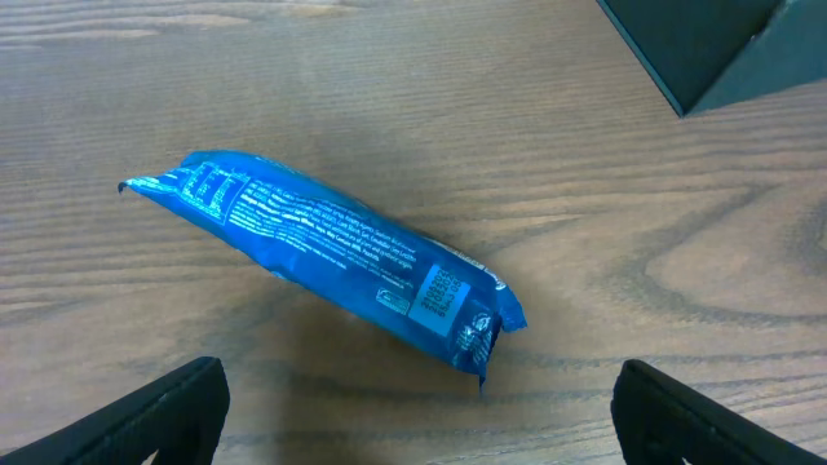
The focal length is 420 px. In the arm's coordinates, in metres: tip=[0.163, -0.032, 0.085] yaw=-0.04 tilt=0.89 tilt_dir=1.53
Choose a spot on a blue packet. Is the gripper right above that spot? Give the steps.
Blue packet: pixel (308, 231)
Spot straight below the gripper: (413, 404)
Error right in the picture ≈ -0.045 m
Error up in the picture ≈ 0.064 m
Picture right, in the arm's axes = (cos(yaw), sin(yaw)) = (cos(-0.04), sin(-0.04)) = (0.999, -0.040)
Picture up, in the arm's axes = (-sin(yaw), cos(yaw)) = (0.040, 0.999)
Move = error right · picture right + error up · picture up = -0.045 · (0.999, -0.040) + 0.064 · (0.040, 0.999) = (-0.042, 0.066) m
Goal = tip + move = (0.163, -0.032) + (-0.042, 0.066) = (0.121, 0.034) m
Length of the move = √((-0.042)² + 0.066²) = 0.078 m
Lined up (within 0.02 m)? 0.078 ≥ 0.02, so no
